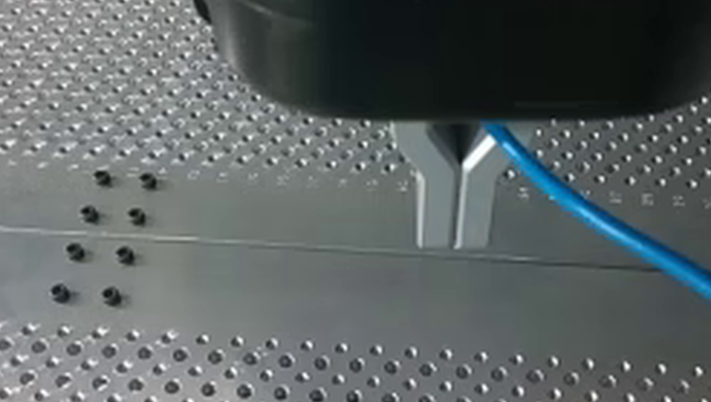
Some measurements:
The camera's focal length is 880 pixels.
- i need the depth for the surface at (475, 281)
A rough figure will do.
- 528 millimetres.
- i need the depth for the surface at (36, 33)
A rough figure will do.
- 680 millimetres.
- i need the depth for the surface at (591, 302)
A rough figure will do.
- 517 millimetres.
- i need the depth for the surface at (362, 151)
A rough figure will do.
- 596 millimetres.
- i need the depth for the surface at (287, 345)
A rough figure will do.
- 502 millimetres.
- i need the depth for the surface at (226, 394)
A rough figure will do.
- 484 millimetres.
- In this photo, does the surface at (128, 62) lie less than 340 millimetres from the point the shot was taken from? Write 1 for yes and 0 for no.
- 0
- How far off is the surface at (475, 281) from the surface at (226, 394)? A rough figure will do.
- 160 millimetres.
